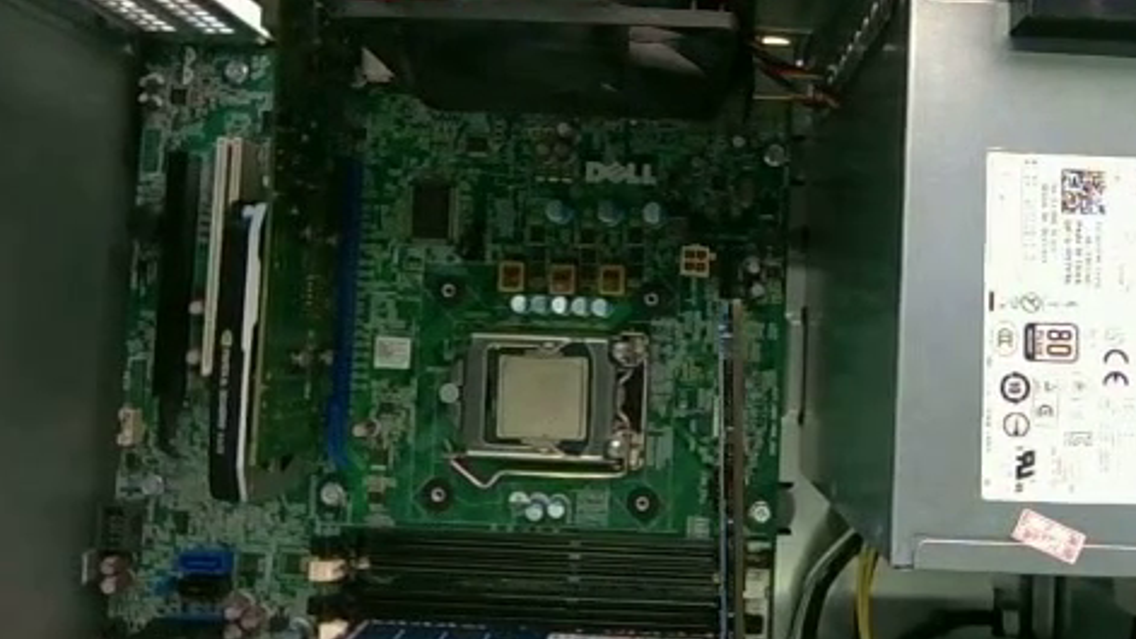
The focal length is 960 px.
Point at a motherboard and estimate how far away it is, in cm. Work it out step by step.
Position in the image: (442, 348)
Edge pixels: (128, 358), (781, 422)
Size in the image = √((781 − 128)² + (422 − 358)²) = 656 px
Real size ≈ 24.2 cm
Depth = focal length × real size ÷ size in the image = 960 × 24.2 ÷ 656 = 35.4 cm
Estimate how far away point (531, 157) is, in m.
0.357
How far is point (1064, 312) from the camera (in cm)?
21.4
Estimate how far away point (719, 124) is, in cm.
35.8
